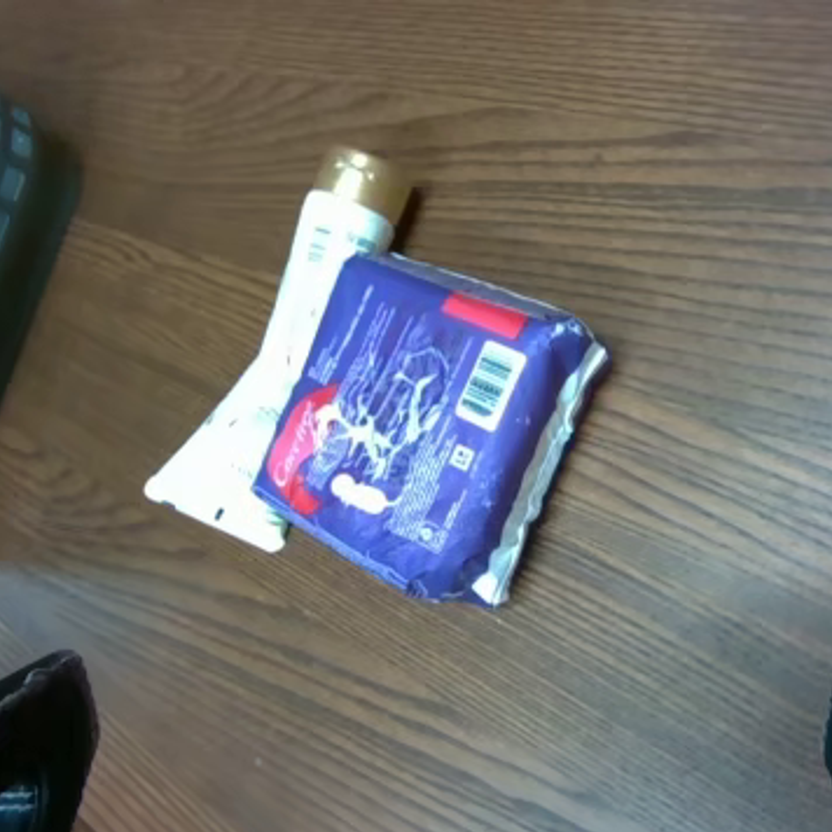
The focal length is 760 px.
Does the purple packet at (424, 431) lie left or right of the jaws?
left

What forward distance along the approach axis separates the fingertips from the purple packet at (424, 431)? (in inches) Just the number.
8.3

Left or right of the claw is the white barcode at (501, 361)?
right

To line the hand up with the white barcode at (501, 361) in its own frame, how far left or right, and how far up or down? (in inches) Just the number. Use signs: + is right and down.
(0.7, 1.3)

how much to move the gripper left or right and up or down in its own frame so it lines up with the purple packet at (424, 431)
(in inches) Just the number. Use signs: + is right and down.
(-0.6, 2.5)

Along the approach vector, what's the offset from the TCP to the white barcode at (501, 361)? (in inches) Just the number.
8.3

